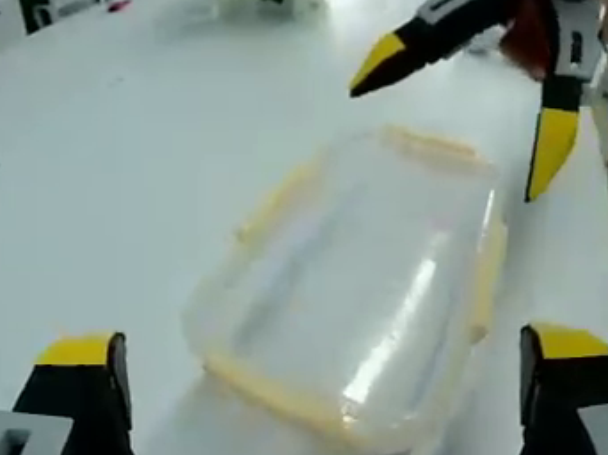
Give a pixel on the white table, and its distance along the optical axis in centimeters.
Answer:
(31, 175), 31.4 centimeters

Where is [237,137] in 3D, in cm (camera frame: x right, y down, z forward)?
(-6.4, -8.4, 35.0)

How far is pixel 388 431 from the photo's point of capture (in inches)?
6.84

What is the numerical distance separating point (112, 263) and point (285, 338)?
13.4 centimetres

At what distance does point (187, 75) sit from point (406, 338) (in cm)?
41.5

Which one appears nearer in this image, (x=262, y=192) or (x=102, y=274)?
(x=102, y=274)

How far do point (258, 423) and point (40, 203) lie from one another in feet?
0.884

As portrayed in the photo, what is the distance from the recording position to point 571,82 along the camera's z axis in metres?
0.153

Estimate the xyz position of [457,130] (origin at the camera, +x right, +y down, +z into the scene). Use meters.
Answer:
(0.158, -0.096, 0.355)

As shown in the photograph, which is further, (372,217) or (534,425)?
(372,217)

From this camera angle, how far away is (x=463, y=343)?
20.5cm

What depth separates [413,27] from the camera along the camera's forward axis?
21.6cm

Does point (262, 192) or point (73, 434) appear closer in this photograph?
point (73, 434)

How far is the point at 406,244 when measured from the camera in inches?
10.22

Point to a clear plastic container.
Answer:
(351, 283)

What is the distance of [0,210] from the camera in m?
0.277

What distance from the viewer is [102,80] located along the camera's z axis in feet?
1.495

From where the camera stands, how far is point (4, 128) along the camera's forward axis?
380 mm

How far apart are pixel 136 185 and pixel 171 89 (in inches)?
7.10
